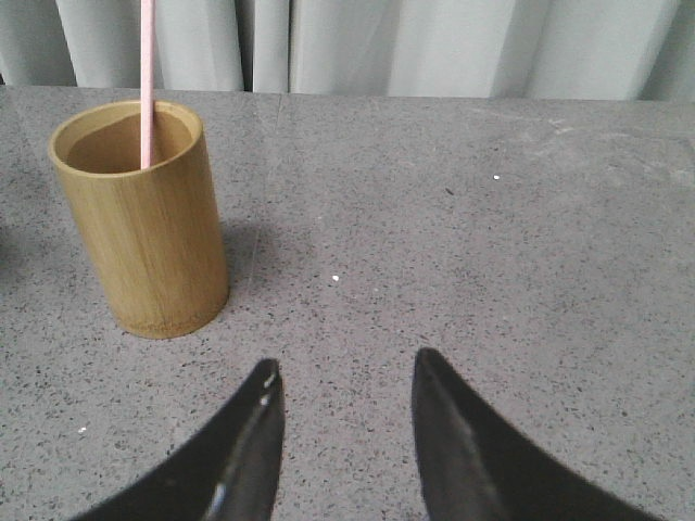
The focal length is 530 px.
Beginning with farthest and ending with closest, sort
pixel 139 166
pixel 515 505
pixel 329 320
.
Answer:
pixel 329 320
pixel 139 166
pixel 515 505

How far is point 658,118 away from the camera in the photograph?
60.3cm

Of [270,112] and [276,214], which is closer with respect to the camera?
[276,214]

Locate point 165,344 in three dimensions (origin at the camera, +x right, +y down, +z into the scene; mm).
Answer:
(-115, 62, 345)

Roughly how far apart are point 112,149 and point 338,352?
7.39 inches

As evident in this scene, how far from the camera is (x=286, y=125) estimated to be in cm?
56.3

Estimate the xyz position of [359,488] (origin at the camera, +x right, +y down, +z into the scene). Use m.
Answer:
(0.008, 0.126, 0.282)

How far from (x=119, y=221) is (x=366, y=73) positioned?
431 mm

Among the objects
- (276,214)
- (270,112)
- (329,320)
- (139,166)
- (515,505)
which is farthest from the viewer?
(270,112)

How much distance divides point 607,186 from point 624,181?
2.0 cm

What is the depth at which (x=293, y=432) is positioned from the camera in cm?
30.4

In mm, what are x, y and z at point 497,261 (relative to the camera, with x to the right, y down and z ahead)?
(120, 10, 419)

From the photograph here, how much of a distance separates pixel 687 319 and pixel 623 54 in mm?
359

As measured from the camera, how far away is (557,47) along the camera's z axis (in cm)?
61.9

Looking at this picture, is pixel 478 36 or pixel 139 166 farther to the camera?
pixel 478 36

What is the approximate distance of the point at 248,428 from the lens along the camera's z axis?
0.272 ft

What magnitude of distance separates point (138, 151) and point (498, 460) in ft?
1.034

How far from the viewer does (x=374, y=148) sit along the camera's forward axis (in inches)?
21.16

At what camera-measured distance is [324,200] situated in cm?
47.0

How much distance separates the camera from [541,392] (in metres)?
0.330

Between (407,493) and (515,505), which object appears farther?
(407,493)

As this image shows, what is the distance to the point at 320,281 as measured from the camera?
1.293 feet

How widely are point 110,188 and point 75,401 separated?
5.30 inches
